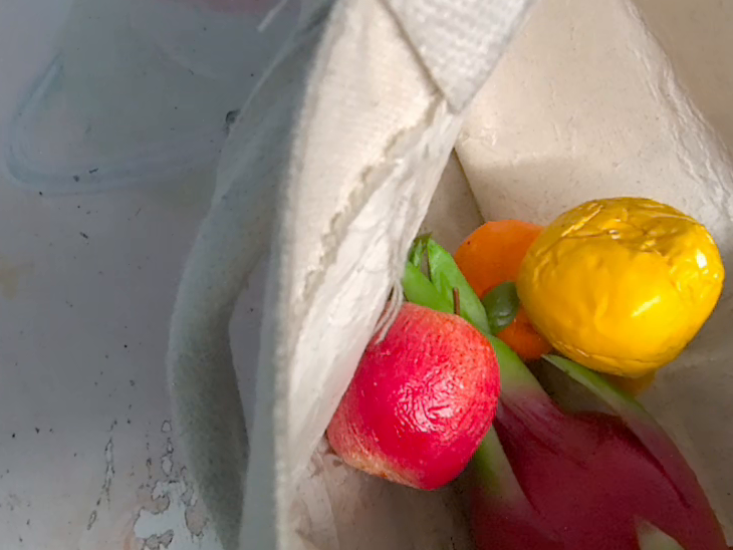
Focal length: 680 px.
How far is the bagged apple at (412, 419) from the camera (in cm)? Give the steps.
True span ~ 4.7 cm
Edges: (383, 478), (462, 320)
Apparent span = sqrt((462 - 383)**2 + (478 - 320)**2) = 177 px
Depth = focal length * true span / apparent span = 680 * 4.7 / 177 = 18.1 cm
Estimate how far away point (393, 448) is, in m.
0.18
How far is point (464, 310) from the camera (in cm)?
22.8
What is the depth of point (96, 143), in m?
0.34
